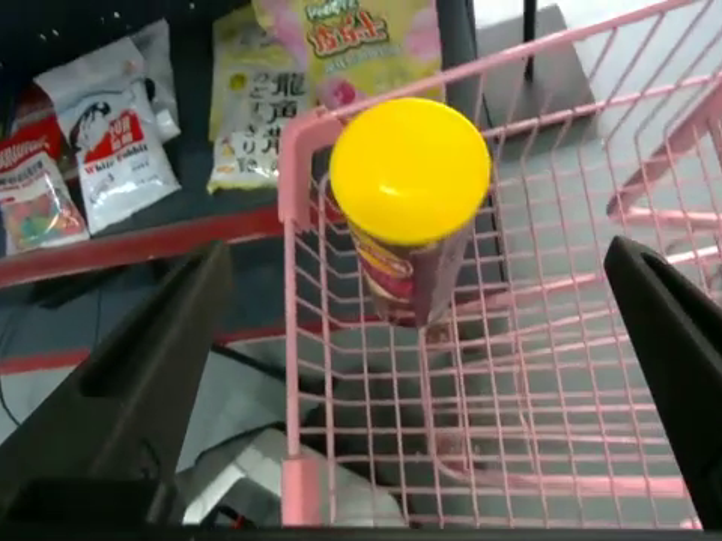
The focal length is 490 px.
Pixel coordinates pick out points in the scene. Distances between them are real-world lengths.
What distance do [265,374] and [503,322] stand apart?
503mm

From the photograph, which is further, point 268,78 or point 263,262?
point 263,262

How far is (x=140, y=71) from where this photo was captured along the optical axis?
0.626 meters

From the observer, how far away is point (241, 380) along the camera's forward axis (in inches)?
42.07

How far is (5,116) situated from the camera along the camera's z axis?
28.31 inches

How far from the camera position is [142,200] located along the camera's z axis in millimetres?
619

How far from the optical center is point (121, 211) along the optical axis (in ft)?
2.053

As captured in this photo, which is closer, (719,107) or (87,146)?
(719,107)

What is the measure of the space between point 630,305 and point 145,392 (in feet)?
0.326

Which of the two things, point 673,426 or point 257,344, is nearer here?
point 673,426

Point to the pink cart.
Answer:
(558, 374)

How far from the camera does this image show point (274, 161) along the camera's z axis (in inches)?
22.41

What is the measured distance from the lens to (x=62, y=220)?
0.643 m

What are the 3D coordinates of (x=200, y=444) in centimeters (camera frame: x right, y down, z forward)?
(-34.3, 37.5, 107.8)

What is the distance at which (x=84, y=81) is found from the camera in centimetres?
63.9

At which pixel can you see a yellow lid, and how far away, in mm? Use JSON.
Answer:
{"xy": [409, 203], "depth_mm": 199}

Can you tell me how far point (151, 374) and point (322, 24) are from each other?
0.438m

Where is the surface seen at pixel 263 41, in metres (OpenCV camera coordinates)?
(-0.118, -0.282, 0.614)

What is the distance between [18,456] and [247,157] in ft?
1.765
